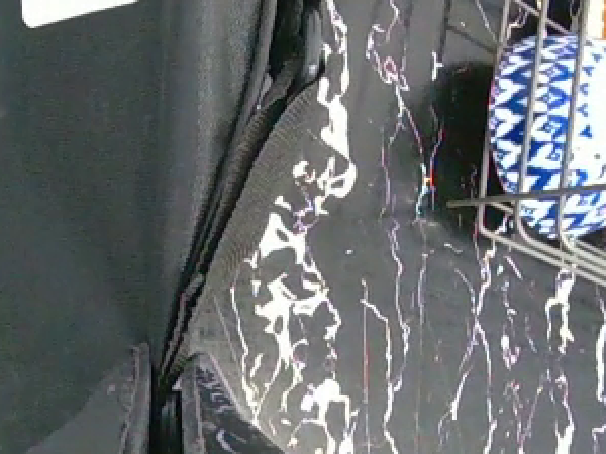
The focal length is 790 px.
What is the distance between the camera and the spot at pixel 497,416, in centimeters? Answer in JSON. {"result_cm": 46.9}
What is the distance between the camera and the spot at pixel 219,124, in centimeters? Answer in JSON. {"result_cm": 12.6}
What is the distance between the camera and the spot at pixel 293,392, in centimeters? Answer in JSON. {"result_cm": 38.0}
What is the distance between the camera and the spot at pixel 372,446, in centimeters? Answer in JSON. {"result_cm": 40.8}
What is the distance between the camera and the spot at pixel 235,333, in centimeters? Answer in JSON. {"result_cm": 36.2}
What is the distance between the camera and the spot at pixel 384,237, in centimeters? Answer in JSON. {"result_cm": 42.6}
Estimate the camera's range to the spot at pixel 516,79. In centimeters, please. Answer in JSON. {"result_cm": 44.5}
Can you measure the spot at pixel 497,416 to the spot at pixel 235,333, in centimeters? Answer in JSON. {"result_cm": 18.8}
